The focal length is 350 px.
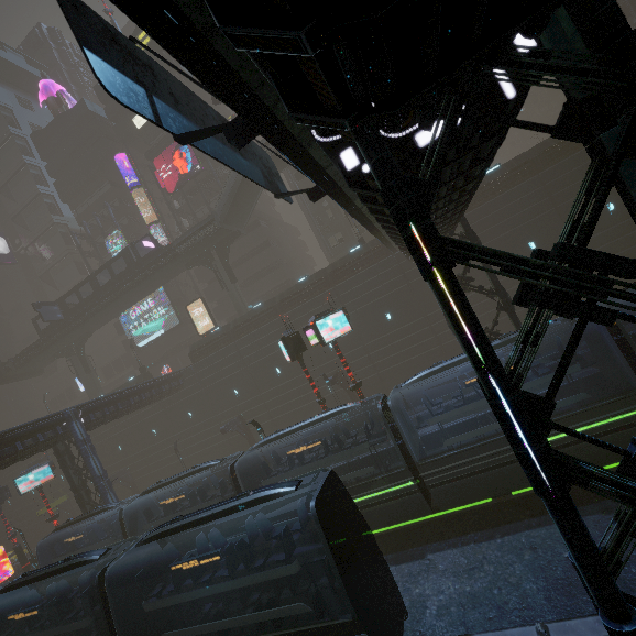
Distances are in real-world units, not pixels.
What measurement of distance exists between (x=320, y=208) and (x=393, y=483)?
3431 centimetres

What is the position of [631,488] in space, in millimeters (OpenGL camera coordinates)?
(3589, -1952, -4038)

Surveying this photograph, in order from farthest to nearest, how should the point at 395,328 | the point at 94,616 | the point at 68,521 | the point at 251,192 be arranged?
the point at 251,192
the point at 395,328
the point at 68,521
the point at 94,616

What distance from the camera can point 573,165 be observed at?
26415 mm

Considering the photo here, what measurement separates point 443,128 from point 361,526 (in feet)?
33.4

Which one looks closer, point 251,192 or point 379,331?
point 379,331

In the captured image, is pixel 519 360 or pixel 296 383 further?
pixel 296 383

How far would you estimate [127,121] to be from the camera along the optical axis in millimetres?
49970

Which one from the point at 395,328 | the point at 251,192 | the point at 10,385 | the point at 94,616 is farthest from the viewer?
the point at 10,385

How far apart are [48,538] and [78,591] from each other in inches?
493

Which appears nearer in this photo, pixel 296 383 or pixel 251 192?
pixel 296 383

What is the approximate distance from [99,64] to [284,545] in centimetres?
1064

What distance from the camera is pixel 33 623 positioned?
12603 millimetres

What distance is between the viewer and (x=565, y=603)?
31.1 ft

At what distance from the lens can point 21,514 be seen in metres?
49.1

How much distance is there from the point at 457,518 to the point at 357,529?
7312mm

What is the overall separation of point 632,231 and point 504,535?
25.0m

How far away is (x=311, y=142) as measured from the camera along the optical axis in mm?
7478

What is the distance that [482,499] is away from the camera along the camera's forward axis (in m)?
13.6

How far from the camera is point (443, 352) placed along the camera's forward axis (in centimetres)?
3039

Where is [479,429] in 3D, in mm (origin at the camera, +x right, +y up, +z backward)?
(6138, -4264, -13398)

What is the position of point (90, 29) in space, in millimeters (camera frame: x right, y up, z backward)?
(-3573, 4533, -5603)

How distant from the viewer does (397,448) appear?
14.2 metres
